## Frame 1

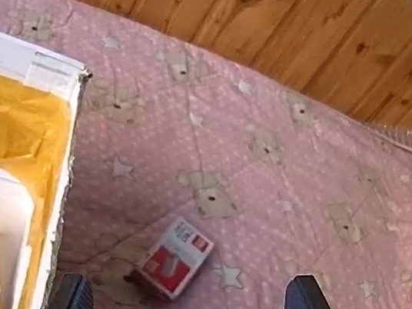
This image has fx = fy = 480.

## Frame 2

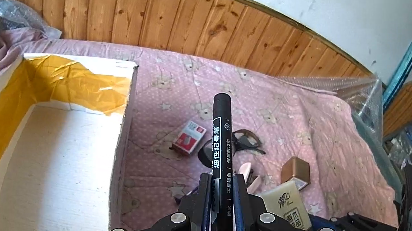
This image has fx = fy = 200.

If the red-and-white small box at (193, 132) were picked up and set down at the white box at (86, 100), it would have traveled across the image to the left.
